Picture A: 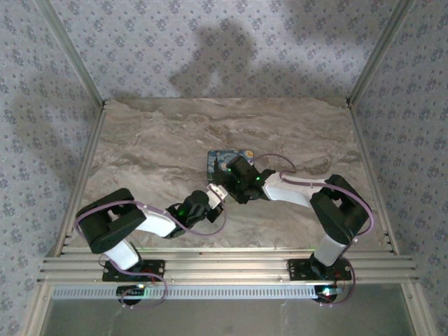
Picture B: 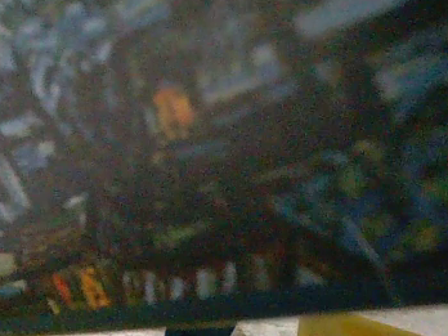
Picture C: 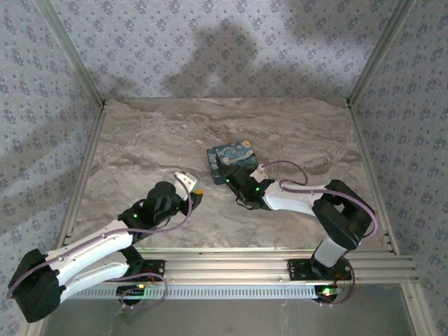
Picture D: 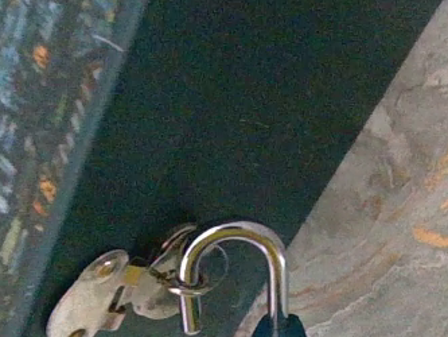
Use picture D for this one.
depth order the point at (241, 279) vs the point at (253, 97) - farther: the point at (241, 279)
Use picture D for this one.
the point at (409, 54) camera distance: 4.6 in
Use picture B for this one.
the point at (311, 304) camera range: 2.0 in
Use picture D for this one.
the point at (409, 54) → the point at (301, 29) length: 1.8 in
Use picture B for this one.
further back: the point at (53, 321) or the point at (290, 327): the point at (290, 327)
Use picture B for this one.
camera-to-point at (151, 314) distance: 2.2 in
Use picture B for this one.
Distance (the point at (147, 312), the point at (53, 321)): 0.5 in
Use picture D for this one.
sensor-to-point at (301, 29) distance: 3.2 in
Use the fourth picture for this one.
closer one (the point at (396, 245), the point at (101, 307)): the point at (101, 307)
